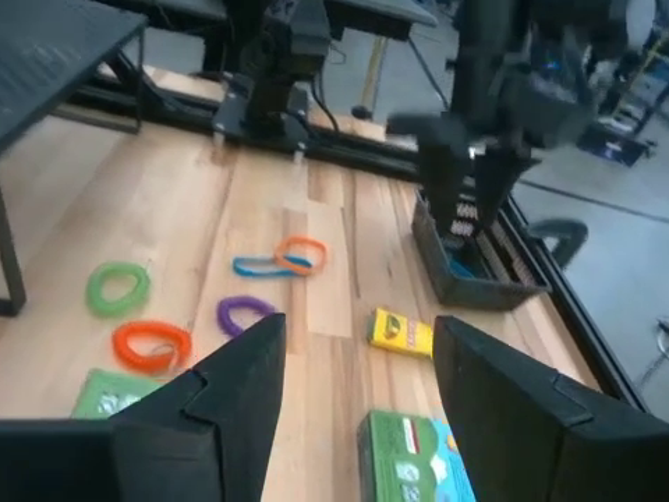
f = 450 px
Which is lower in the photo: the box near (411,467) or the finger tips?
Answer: the box near (411,467)
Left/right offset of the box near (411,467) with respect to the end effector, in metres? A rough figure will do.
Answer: right 0.04 m
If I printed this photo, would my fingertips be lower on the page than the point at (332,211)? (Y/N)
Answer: Y
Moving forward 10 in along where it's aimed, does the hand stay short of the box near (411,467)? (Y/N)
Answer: N
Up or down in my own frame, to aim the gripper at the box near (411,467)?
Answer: down
